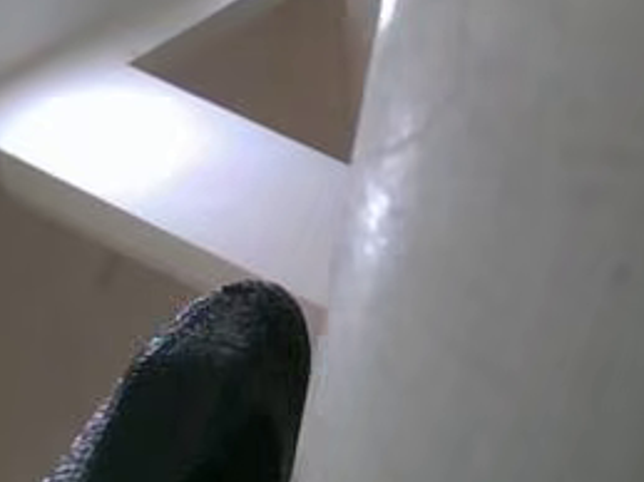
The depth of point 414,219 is 5.5 cm.
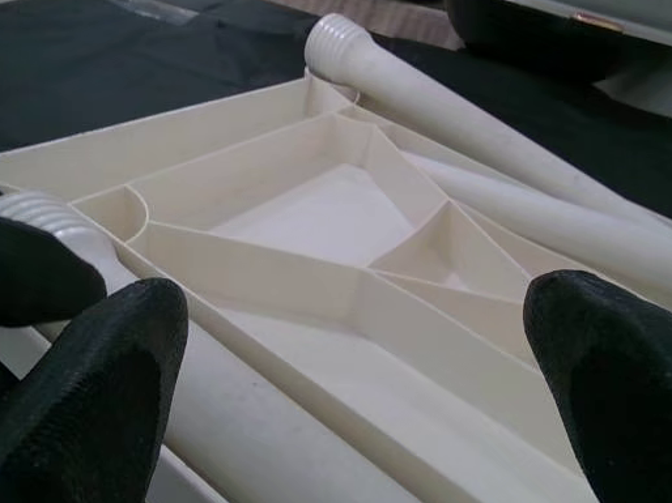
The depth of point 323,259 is 22.0 cm.
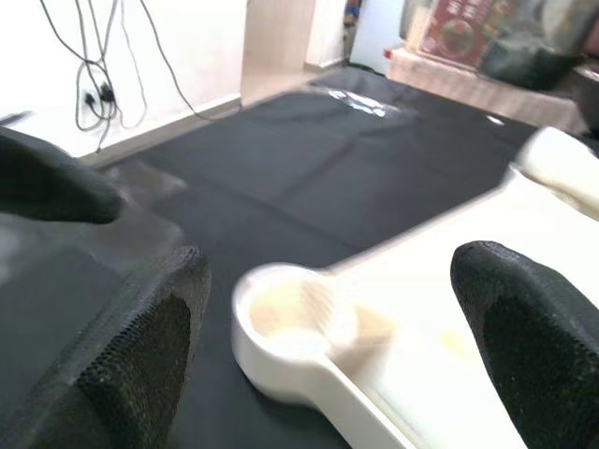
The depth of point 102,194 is 16.2 cm.
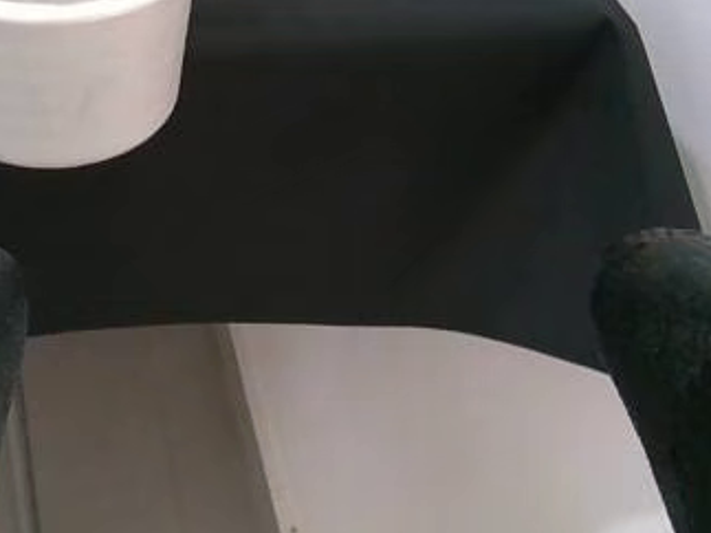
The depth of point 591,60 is 29.0 cm.
